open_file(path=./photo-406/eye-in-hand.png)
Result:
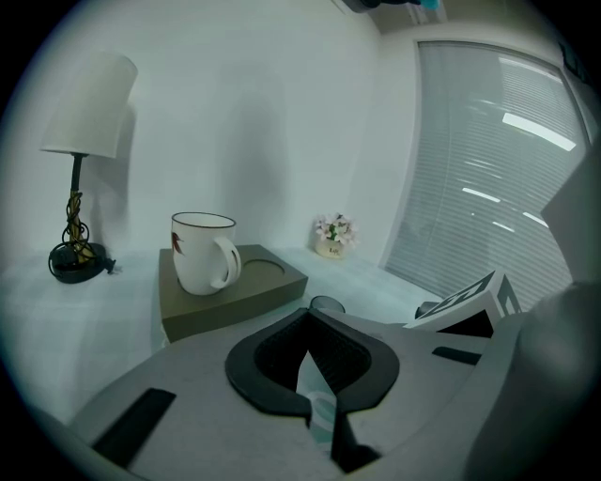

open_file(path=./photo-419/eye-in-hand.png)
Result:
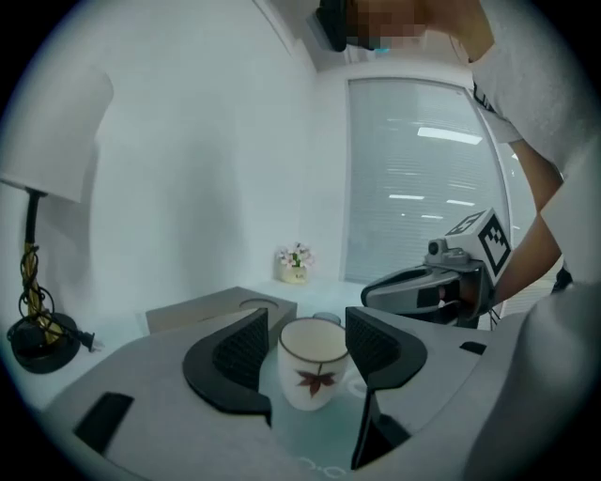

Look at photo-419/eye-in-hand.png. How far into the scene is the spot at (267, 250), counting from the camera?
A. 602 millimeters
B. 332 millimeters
A
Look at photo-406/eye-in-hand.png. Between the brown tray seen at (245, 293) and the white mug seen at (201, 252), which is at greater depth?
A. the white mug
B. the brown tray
B
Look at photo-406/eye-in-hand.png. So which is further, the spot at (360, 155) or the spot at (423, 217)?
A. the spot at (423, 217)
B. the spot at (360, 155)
B
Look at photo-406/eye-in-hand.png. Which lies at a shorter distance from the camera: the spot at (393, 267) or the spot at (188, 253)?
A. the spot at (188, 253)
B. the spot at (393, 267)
A
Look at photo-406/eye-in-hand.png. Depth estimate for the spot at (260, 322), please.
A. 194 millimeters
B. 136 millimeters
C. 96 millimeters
A
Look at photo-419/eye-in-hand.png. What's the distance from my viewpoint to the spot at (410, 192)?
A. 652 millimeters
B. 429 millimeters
A
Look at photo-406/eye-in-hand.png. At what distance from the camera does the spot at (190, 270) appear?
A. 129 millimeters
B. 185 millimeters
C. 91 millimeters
A
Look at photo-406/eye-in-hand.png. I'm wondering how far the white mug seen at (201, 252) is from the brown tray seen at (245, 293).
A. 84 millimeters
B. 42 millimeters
A
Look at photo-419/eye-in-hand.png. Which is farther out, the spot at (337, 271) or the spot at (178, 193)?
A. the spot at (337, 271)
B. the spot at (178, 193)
A
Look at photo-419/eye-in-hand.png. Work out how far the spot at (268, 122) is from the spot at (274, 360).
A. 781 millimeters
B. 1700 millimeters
A
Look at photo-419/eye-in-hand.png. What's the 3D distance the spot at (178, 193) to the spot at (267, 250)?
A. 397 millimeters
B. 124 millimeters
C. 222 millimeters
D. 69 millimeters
A
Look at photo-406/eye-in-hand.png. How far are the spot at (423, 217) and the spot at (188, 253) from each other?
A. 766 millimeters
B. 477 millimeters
A
